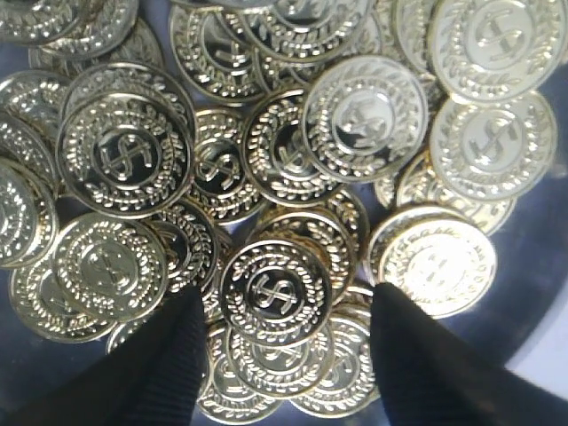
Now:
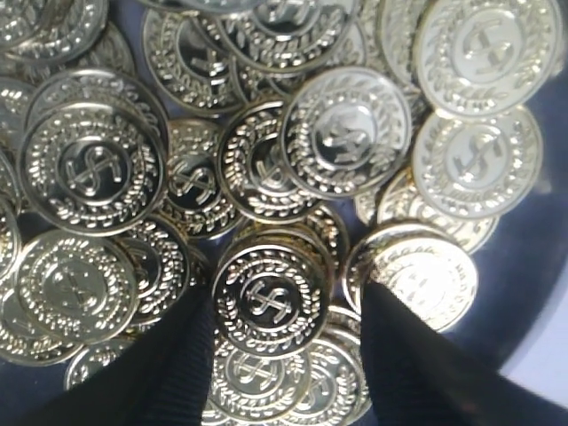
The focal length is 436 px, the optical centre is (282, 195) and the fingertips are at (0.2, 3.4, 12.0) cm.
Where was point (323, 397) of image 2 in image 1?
[346, 374]
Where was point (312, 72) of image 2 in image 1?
[331, 61]
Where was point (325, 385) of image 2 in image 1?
[348, 363]
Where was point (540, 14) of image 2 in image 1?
[549, 3]
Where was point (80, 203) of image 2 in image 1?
[114, 188]
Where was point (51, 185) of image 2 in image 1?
[87, 171]
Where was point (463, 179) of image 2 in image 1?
[480, 162]
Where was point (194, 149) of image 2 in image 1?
[219, 136]
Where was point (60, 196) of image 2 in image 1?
[95, 181]
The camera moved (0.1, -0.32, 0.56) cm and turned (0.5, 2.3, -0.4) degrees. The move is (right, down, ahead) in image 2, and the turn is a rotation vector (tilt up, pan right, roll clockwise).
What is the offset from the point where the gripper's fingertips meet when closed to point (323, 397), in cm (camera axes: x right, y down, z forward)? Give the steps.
Same point in image 1: (346, 374)
Lens distortion: small
Without the rotation = (346, 374) rotated by (-0.5, -2.3, 0.4) degrees = (327, 378)
Shift in y = 378 - 397 = -19 px
Pixels from centre = 378 - 195 = 183 px
Depth = (focal length * move down - pixels from centre * move ahead) / shift = (436 * (-0.32) - 183 * 0.56) / (-19) = (-139.52 - 102.48) / (-19) = -242 / (-19) = 12.7 cm
Right of the camera = (x - centre x) * depth / focal length = (323 - 282) * 12.7 / 436 = 1.2 cm
Down from the camera = (y - centre y) * depth / focal length = (397 - 195) * 12.7 / 436 = 5.9 cm
From the fingertips = (right, down, depth) - fingertips = (1.2, 5.9, 12.7) - (0.2, 3.4, 12.0) = (1.0, 2.5, 0.7) cm
Would the fingertips close on that exact spot? no
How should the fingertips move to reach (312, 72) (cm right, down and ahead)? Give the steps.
Same point in image 1: (331, 61)
Lens distortion: small
Without the rotation = (331, 61) rotated by (-0.5, -2.3, 0.4) degrees = (314, 66)
Shift in y = 66 - 72 = -6 px, too small to triangulate
Estimated depth: about 10.7 cm
Right of the camera = (x - centre x) * depth / focal length = (312 - 282) * 10.7 / 436 = 0.7 cm
Down from the camera = (y - centre y) * depth / focal length = (72 - 195) * 10.7 / 436 = -3.0 cm
From the fingertips = (right, down, depth) - fingertips = (0.7, -3.0, 10.7) - (0.2, 3.4, 12.0) = (0.5, -6.4, -1.3) cm
Would the fingertips close on that exact spot? no
